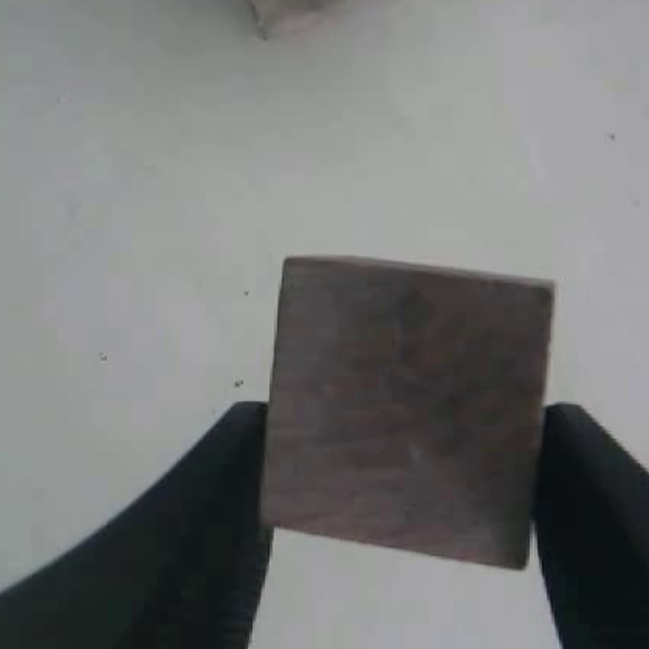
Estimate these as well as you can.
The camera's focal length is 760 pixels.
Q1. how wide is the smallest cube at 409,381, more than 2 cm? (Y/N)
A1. Y

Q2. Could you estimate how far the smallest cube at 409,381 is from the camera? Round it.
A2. about 11 cm

